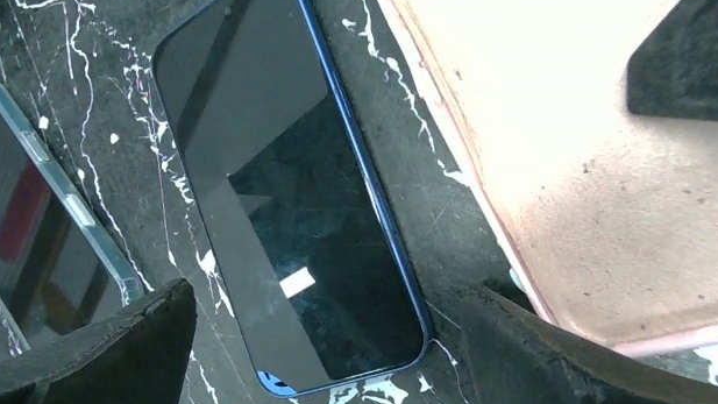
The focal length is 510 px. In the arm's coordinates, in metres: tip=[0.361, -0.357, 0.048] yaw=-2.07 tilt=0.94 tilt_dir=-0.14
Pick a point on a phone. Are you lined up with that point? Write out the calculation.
Phone: at (327, 304)
Spot straight below the gripper: (358, 284)
Offset right in the picture ≈ -0.012 m
Offset up in the picture ≈ -0.008 m
Picture right, in the arm's axes = (cos(yaw), sin(yaw)) = (cos(-2.07), sin(-2.07)) = (-0.479, -0.878)
Picture up, in the arm's axes = (-sin(yaw), cos(yaw)) = (0.878, -0.479)
Move = offset right * picture right + offset up * picture up = -0.012 * (-0.479, -0.878) + (-0.008) * (0.878, -0.479) = (-0.001, 0.014) m
Target = tip + move = (0.361, -0.357) + (-0.001, 0.014) = (0.360, -0.343) m
Distance to move = sqrt((-0.001)^2 + 0.014^2) = 0.014 m
Lined up (within 0.02 m)? 0.014 < 0.02, so yes
